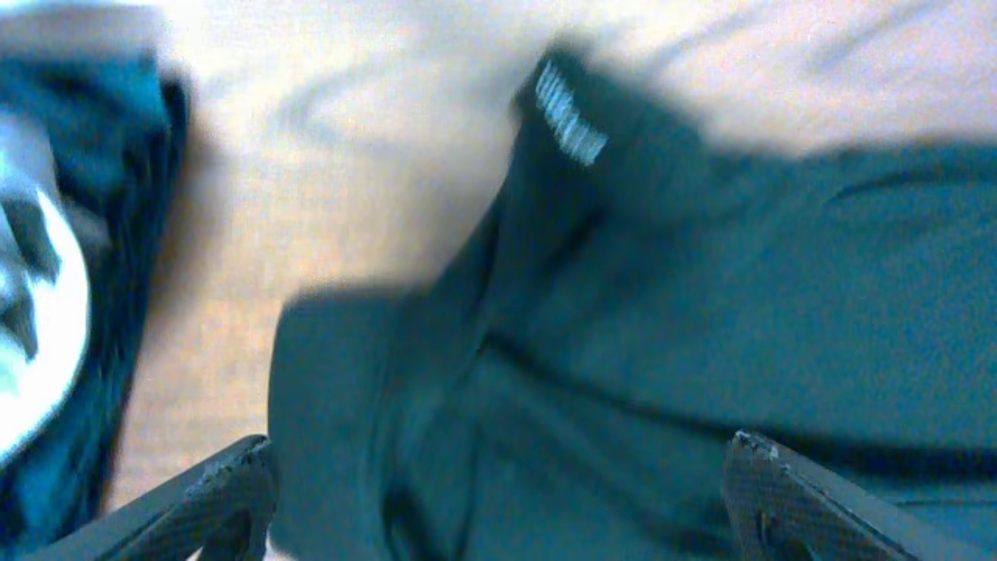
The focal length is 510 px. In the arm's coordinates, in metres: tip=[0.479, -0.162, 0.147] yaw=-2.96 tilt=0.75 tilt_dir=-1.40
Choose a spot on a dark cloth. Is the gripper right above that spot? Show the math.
Dark cloth: pixel (109, 109)
Spot straight below the gripper: (497, 443)
Offset right in the picture: about -0.201 m
Offset up in the picture: about 0.162 m
Picture right, in the arm's axes = (cos(yaw), sin(yaw)) = (cos(-2.96), sin(-2.96)) = (-0.984, -0.181)
Picture up, in the arm's axes = (-sin(yaw), cos(yaw)) = (0.181, -0.984)
Move = offset right * picture right + offset up * picture up = -0.201 * (-0.984, -0.181) + 0.162 * (0.181, -0.984) = (0.227, -0.123) m
Goal = tip + move = (0.479, -0.162) + (0.227, -0.123) = (0.706, -0.285) m
Distance to move = sqrt(0.227^2 + (-0.123)^2) = 0.258 m
Lined up (within 0.02 m)? 0.258 >= 0.02, so no
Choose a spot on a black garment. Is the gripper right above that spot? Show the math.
Black garment: pixel (694, 293)
Spot straight below the gripper: (497, 443)
Offset right in the picture: about 0.099 m
Offset up in the picture: about 0.073 m
Picture right, in the arm's axes = (cos(yaw), sin(yaw)) = (cos(-2.96), sin(-2.96)) = (-0.984, -0.181)
Picture up, in the arm's axes = (-sin(yaw), cos(yaw)) = (0.181, -0.984)
Move = offset right * picture right + offset up * picture up = 0.099 * (-0.984, -0.181) + 0.073 * (0.181, -0.984) = (-0.084, -0.090) m
Goal = tip + move = (0.479, -0.162) + (-0.084, -0.090) = (0.395, -0.252) m
Distance to move = sqrt((-0.084)^2 + (-0.090)^2) = 0.123 m
Lined up (within 0.02 m)? 0.123 >= 0.02, so no
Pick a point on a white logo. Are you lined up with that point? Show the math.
White logo: pixel (580, 139)
Spot straight below the gripper: (497, 443)
Offset right in the picture: about 0.040 m
Offset up in the picture: about 0.145 m
Picture right, in the arm's axes = (cos(yaw), sin(yaw)) = (cos(-2.96), sin(-2.96)) = (-0.984, -0.181)
Picture up, in the arm's axes = (-sin(yaw), cos(yaw)) = (0.181, -0.984)
Move = offset right * picture right + offset up * picture up = 0.040 * (-0.984, -0.181) + 0.145 * (0.181, -0.984) = (-0.013, -0.150) m
Goal = tip + move = (0.479, -0.162) + (-0.013, -0.150) = (0.466, -0.312) m
Distance to move = sqrt((-0.013)^2 + (-0.150)^2) = 0.151 m
Lined up (within 0.02 m)? 0.151 >= 0.02, so no
